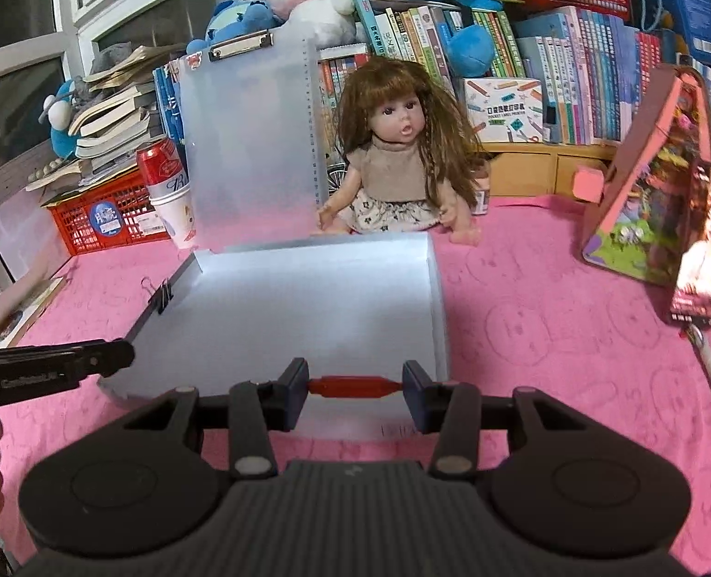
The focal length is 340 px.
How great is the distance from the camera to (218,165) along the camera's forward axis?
0.461 metres

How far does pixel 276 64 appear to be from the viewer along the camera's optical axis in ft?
1.292

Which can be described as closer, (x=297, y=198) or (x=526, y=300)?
(x=526, y=300)

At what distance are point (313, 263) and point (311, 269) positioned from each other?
0.034ft

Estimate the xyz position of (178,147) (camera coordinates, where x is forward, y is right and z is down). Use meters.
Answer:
(0.470, -0.286, -0.227)

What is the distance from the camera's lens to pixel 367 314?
32.2cm

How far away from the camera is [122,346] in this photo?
19.5 cm

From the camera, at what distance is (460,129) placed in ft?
1.247

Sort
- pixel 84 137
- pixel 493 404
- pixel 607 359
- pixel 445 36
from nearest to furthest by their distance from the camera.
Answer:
pixel 493 404 → pixel 607 359 → pixel 445 36 → pixel 84 137

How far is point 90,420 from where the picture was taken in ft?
0.814

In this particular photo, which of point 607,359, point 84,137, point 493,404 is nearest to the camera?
point 493,404

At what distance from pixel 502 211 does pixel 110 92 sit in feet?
2.286

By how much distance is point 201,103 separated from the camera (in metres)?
0.429

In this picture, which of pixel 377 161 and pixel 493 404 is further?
pixel 377 161

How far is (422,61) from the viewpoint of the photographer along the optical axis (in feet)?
1.419

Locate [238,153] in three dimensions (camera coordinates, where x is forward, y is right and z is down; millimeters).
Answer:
(451, -170, -195)

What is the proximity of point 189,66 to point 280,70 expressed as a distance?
6.14 inches

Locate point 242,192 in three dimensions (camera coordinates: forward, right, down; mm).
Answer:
(469, -164, -140)

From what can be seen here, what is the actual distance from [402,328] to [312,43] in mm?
388

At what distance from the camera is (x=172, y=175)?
0.440 meters

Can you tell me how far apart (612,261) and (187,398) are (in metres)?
0.414

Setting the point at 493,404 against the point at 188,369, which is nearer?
the point at 493,404

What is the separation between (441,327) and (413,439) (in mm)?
90
